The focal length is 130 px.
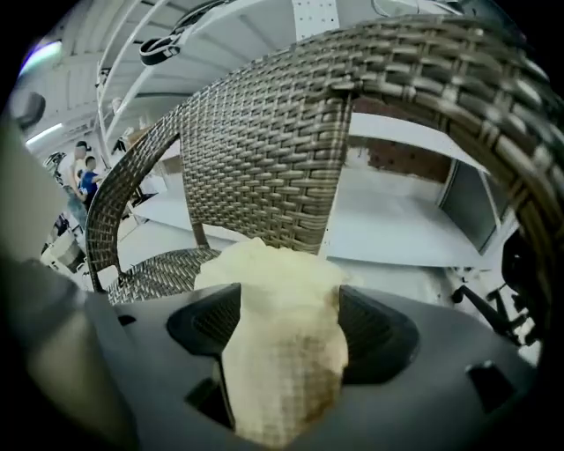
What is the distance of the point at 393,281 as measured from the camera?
493 millimetres

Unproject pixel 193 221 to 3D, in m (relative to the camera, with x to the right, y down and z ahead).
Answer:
(-0.179, -0.001, 0.223)

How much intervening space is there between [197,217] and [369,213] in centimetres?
77.6

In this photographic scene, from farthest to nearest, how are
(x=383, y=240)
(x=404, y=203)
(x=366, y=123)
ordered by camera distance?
(x=404, y=203), (x=383, y=240), (x=366, y=123)

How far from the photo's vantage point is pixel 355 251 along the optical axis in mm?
497

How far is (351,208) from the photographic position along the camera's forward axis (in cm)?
72.4

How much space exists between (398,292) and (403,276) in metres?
0.097

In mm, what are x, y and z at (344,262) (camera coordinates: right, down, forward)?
(278, 199, 604)

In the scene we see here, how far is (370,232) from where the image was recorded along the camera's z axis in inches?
22.14

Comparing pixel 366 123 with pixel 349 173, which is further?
pixel 349 173

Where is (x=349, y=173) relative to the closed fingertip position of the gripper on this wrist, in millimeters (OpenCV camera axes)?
(467, -418, 791)

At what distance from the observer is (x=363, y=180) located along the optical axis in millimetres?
881

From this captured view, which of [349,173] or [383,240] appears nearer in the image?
[383,240]

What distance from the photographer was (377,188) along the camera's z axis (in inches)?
34.06

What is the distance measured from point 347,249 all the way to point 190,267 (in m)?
0.521

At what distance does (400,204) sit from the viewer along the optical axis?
2.370 feet

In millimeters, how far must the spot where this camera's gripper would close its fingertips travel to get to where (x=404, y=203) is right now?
1041

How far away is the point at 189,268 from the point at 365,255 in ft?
1.841

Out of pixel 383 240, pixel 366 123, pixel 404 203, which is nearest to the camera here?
pixel 366 123

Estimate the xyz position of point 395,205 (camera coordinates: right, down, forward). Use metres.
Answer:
(0.702, -0.108, 0.721)

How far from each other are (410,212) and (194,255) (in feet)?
3.439

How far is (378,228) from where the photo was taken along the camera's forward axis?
57.5 centimetres

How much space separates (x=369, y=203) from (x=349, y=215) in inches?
8.66

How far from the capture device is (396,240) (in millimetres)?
507
